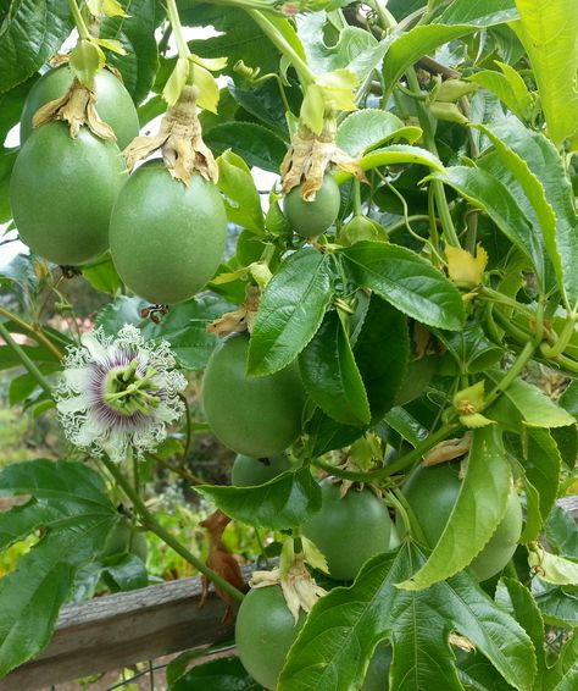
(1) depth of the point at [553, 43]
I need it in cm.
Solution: 58.0 cm.
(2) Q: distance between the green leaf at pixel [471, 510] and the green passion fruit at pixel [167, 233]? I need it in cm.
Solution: 17.7 cm.
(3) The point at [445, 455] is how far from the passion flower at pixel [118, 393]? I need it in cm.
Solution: 16.7 cm.
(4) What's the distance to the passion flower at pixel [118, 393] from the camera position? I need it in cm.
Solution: 67.3 cm.
